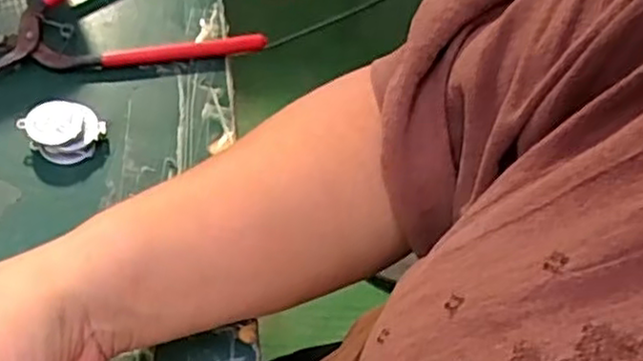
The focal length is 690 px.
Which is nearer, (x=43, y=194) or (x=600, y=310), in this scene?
(x=600, y=310)

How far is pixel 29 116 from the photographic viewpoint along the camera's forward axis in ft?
1.156

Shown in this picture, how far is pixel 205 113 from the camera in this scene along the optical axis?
1.280 feet

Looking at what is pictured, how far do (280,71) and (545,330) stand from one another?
1.341m

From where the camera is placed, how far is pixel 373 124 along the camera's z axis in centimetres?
32.7

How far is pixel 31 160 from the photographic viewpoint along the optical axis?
13.73 inches

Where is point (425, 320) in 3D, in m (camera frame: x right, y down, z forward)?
(0.034, 0.048, 0.237)

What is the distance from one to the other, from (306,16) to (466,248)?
5.065 feet

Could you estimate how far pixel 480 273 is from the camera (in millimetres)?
231

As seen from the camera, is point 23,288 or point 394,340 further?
point 394,340

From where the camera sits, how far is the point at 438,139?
12.30 inches

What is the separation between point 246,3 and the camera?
1.666 metres

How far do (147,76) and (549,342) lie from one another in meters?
0.276

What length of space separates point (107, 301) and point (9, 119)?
6.99 inches

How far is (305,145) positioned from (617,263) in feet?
0.474

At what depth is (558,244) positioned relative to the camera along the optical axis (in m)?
0.216

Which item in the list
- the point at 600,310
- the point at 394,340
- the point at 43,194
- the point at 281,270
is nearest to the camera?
the point at 600,310

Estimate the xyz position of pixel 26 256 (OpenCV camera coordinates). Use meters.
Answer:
(-0.104, 0.026, 0.229)

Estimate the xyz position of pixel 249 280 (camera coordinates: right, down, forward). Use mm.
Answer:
(-30, 41, 279)

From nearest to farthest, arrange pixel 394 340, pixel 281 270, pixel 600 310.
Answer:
pixel 600 310
pixel 394 340
pixel 281 270

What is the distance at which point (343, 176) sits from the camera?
31.1cm

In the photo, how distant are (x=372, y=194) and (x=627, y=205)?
127 mm
